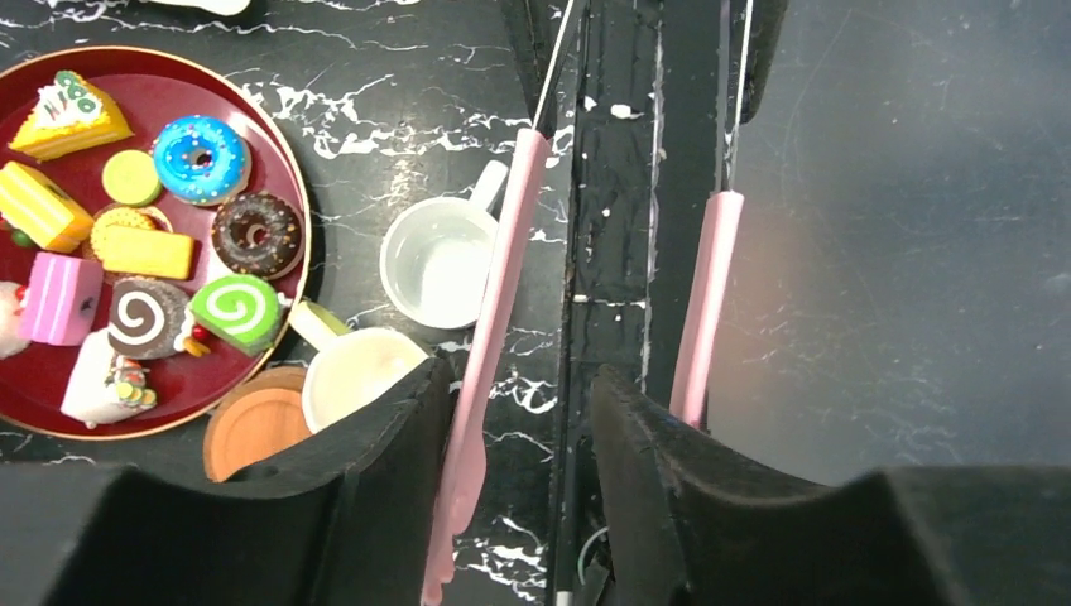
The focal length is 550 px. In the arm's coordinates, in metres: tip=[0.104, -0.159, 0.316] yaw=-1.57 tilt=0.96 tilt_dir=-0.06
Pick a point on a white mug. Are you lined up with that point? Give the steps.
White mug: at (436, 246)
Spot straight below the gripper: (488, 359)
Offset right in the picture ~ -0.038 m
Offset up in the picture ~ 0.077 m
Picture right, in the arm's axes = (cos(yaw), sin(yaw)) = (cos(-1.57), sin(-1.57)) = (0.001, -1.000)
Picture up, in the arm's axes = (-sin(yaw), cos(yaw)) = (1.000, 0.001)
Move = offset right * picture right + offset up * picture up = -0.038 * (0.001, -1.000) + 0.077 * (1.000, 0.001) = (0.077, 0.038) m
Goal = tip + move = (0.104, -0.159) + (0.077, 0.038) = (0.181, -0.121) m
Length of the move = sqrt(0.077**2 + 0.038**2) = 0.086 m
Lined up (within 0.02 m)? 0.086 >= 0.02, so no
